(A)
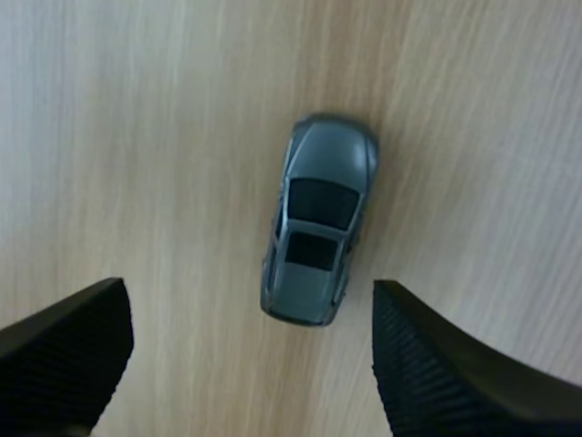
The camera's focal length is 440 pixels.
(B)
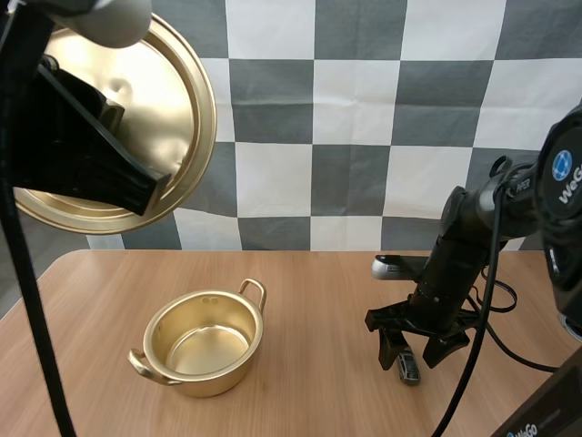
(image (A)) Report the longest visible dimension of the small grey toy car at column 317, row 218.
approximately 64 mm
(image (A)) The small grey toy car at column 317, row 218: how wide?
approximately 24 mm
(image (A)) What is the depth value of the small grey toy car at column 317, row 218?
approximately 124 mm
